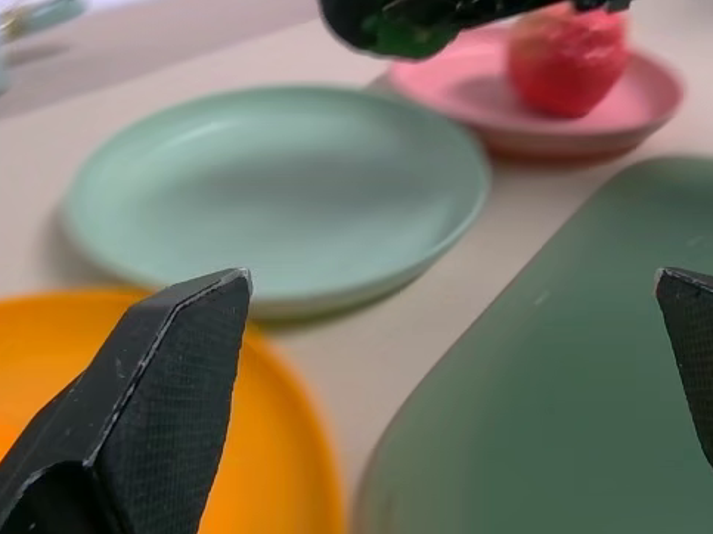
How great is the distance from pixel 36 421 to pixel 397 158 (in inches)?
10.49

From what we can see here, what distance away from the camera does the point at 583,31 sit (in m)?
0.319

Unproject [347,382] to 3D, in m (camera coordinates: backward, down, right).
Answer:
(-0.203, 0.039, -0.003)

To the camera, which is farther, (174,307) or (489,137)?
(489,137)

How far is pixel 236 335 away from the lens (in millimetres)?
97

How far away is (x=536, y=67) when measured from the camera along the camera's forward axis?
335 millimetres

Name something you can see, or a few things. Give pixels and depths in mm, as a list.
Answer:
- pink plate (628, 103): 367 mm
- pink-red apple (566, 56): 324 mm

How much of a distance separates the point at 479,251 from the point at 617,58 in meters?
0.172

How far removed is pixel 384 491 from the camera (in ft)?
0.558

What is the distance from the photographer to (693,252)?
0.249 m

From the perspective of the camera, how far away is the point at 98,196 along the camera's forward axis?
27.4 cm

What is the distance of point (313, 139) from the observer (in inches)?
13.01

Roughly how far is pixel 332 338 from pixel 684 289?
0.145 metres

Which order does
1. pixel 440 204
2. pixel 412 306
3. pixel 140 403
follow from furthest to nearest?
pixel 440 204 > pixel 412 306 > pixel 140 403

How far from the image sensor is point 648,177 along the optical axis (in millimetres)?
302

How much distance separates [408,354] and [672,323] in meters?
0.125

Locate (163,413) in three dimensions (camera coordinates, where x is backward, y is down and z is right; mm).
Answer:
(-71, 17, -23)

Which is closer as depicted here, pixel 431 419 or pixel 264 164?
pixel 431 419
